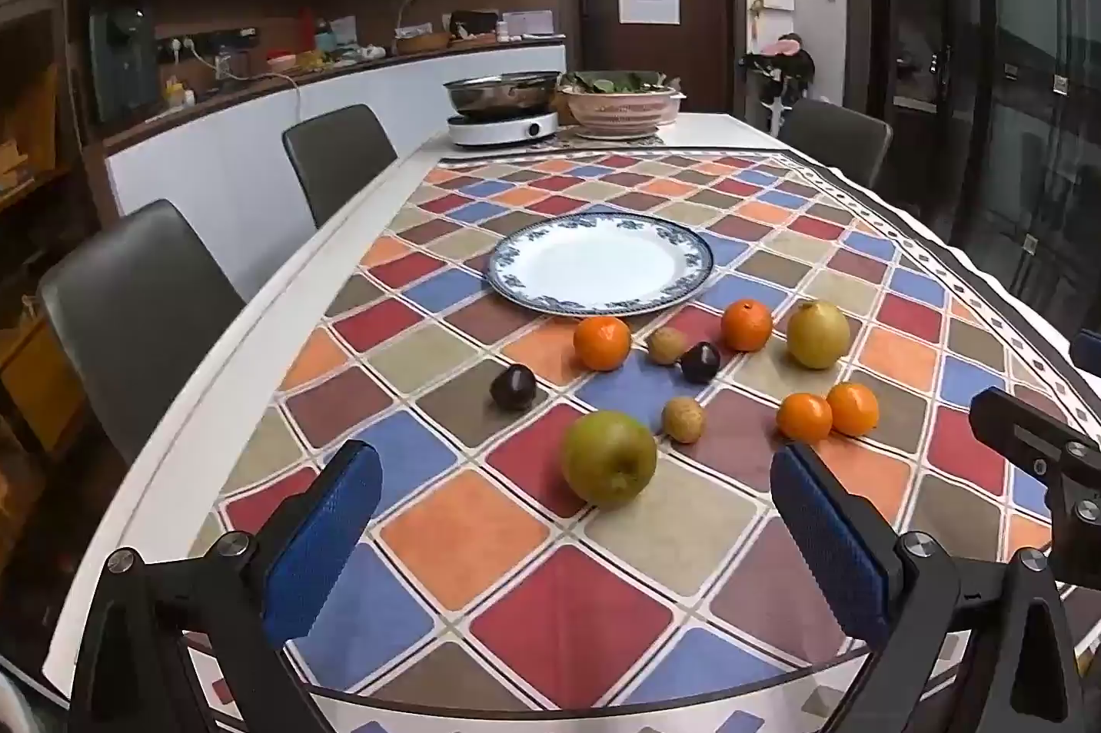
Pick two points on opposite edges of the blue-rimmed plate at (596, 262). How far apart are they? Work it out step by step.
Physical size ~ 21.5 cm
Edge pixels: (487, 266), (712, 261)
Apparent size = sqrt((712 - 487)**2 + (266 - 261)**2) = 225 px
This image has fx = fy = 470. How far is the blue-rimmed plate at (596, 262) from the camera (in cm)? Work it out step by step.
Distance from the camera = focal length * physical size / apparent size = 470 * 21.5 / 225 = 44.9 cm
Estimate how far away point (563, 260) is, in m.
0.472
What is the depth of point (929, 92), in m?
2.012
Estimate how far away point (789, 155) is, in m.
0.868
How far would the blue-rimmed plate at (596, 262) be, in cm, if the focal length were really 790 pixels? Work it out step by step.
Distance from the camera = focal length * physical size / apparent size = 790 * 21.5 / 225 = 75.5 cm
